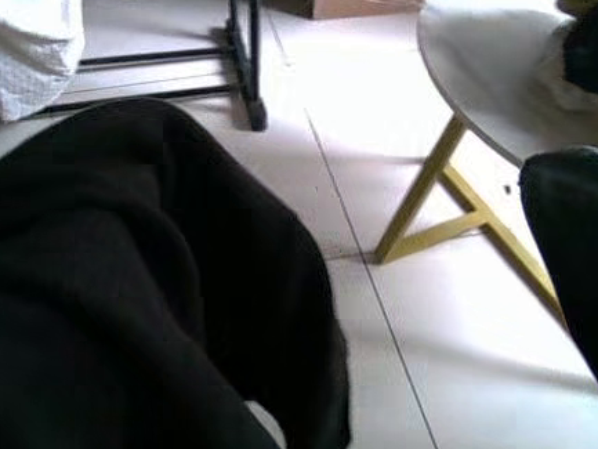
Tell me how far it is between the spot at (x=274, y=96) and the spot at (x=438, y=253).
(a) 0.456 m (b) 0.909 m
a
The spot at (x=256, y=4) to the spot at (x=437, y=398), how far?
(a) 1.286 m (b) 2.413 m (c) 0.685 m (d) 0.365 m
c
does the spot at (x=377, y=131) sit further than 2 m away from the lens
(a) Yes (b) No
b
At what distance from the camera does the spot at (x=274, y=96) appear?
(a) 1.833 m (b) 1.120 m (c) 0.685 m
b
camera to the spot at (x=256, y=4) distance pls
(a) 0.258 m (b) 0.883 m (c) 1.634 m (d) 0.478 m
b
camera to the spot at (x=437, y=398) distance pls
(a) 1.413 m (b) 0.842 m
b
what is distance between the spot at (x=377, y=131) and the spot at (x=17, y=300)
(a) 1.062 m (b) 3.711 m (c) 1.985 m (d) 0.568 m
a
